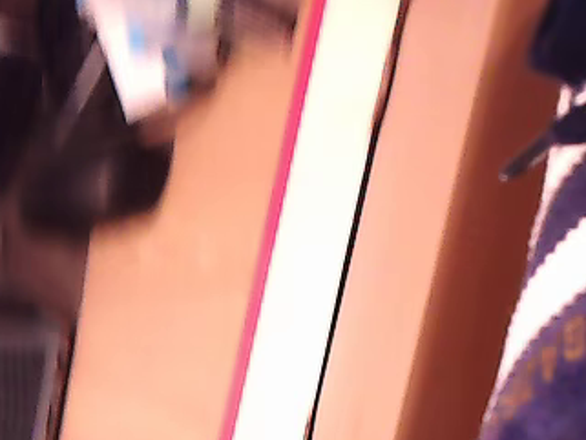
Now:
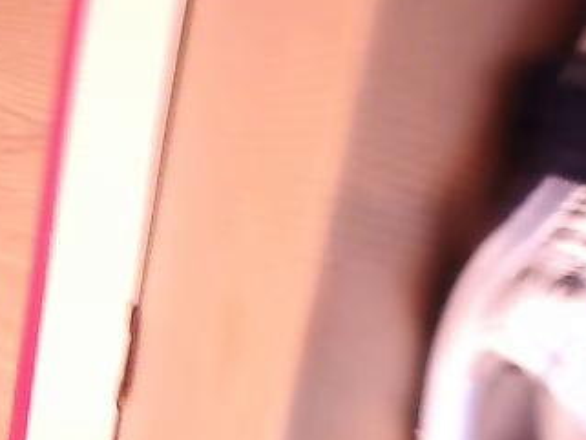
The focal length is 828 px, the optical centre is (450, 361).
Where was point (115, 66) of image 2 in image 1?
[309, 210]
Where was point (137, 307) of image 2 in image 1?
[313, 415]
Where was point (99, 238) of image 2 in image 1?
[286, 353]
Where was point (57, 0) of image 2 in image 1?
[276, 160]
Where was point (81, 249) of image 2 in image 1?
[270, 363]
